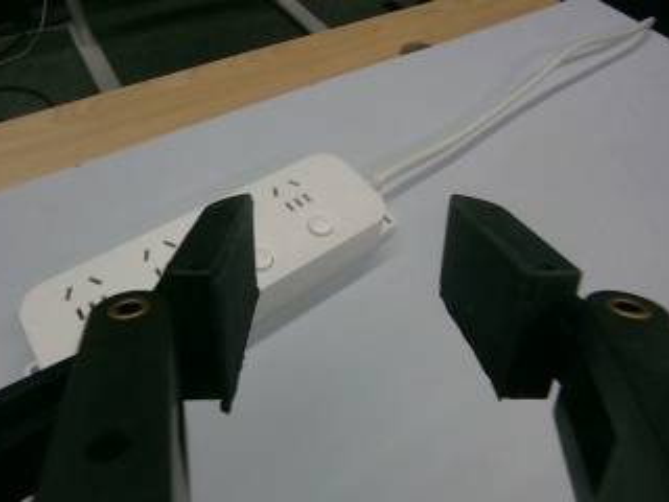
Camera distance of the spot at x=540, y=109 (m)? Around 0.412 m.
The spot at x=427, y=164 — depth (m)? Approximately 0.353 m.
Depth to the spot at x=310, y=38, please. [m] Approximately 0.472 m.
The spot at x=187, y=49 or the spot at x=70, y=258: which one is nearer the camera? The spot at x=70, y=258 sits closer.
